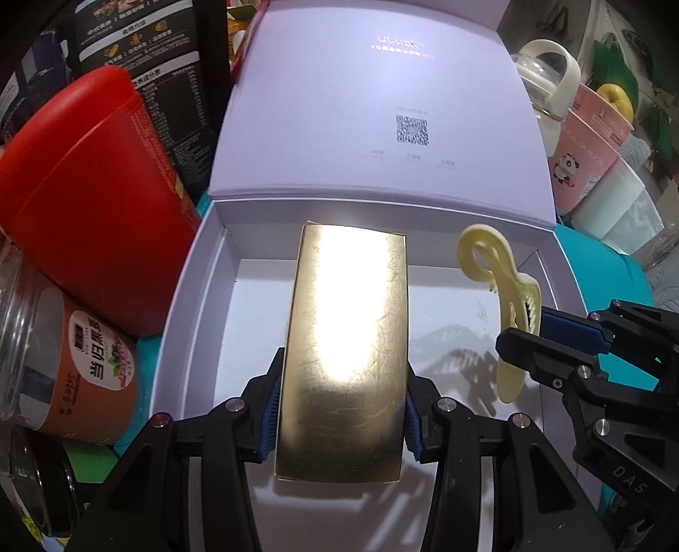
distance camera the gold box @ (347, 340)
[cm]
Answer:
8.9 cm.
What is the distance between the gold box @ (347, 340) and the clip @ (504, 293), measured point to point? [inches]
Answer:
Straight line: 2.7 in.
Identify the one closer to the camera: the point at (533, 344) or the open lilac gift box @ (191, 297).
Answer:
Pretty sure it's the point at (533, 344).
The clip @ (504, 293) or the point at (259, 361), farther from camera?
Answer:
the point at (259, 361)
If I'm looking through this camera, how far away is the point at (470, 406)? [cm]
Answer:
About 12.9 cm.
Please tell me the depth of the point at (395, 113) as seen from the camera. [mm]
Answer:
The camera is 123 mm from the point at (395, 113).
